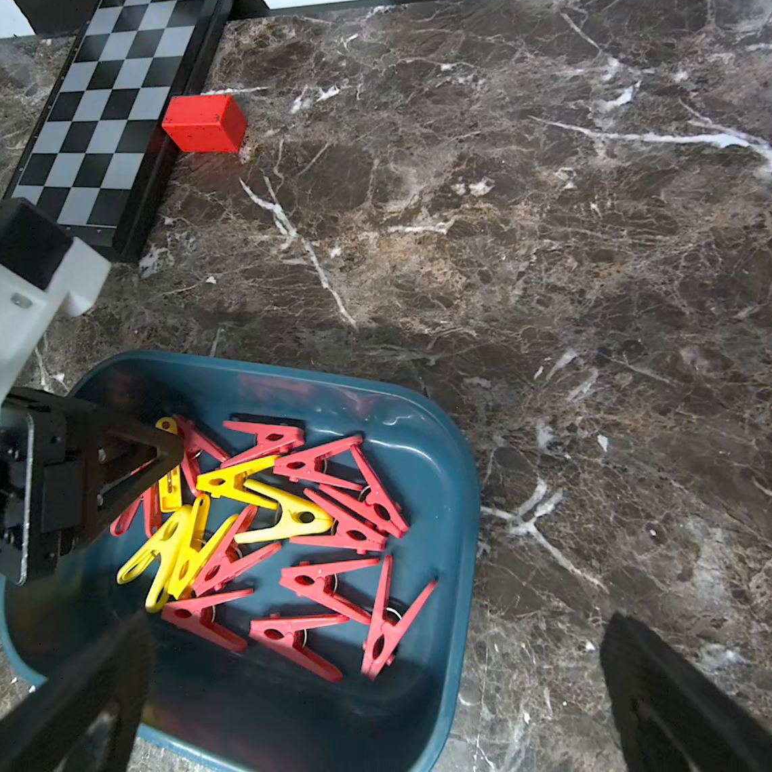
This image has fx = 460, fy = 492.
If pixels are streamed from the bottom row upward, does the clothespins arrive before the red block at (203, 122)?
yes
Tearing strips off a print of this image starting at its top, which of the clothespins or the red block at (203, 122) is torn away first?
the red block
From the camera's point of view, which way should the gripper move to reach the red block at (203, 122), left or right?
left
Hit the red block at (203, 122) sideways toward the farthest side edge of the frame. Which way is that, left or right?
right
